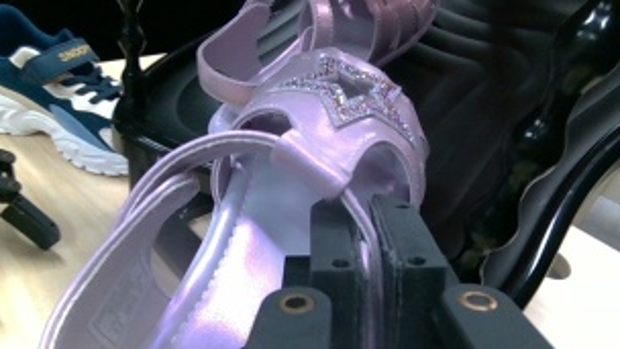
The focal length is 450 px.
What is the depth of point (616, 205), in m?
1.562
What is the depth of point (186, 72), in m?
0.319
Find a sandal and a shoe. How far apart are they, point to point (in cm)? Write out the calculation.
Sandal: pixel (325, 141), depth ≈ 11.2 cm
Shoe: pixel (41, 86), depth ≈ 37.7 cm
Gap across the image ≈ 25.4 cm
Depth gap = 37.7 - 11.2 = 26.5 cm
Total distance = √(gap across the image² + depth gap²) = √(25.4² + 26.5²) = 36.7 cm
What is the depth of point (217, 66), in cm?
25.2
